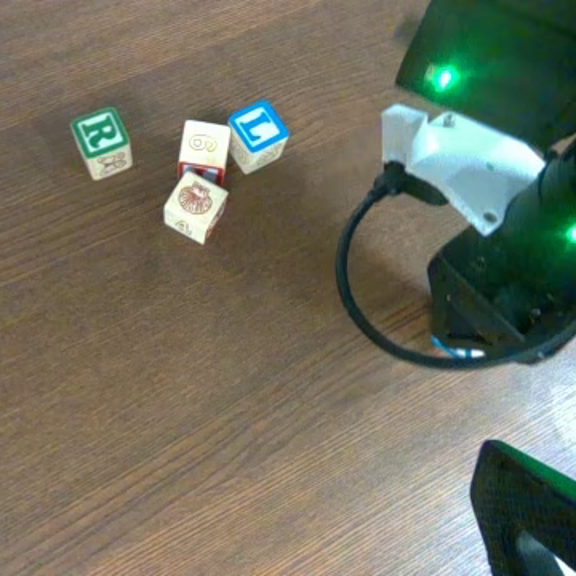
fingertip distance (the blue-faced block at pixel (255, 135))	279 mm.
